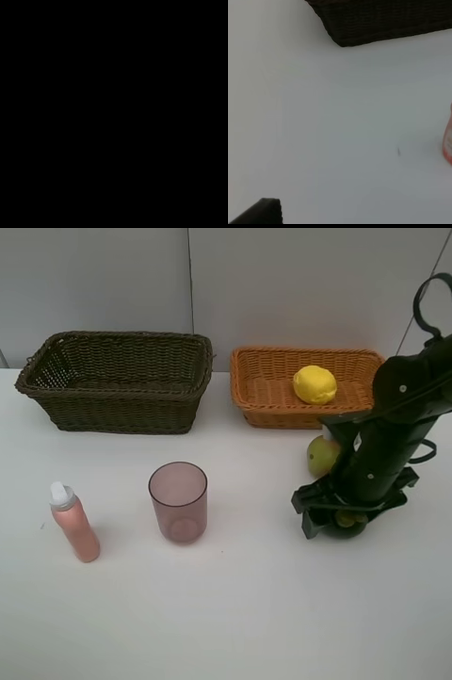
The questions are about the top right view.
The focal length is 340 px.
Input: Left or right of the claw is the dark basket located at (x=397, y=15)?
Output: Right
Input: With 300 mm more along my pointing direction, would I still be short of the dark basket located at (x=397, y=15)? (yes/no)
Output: Yes
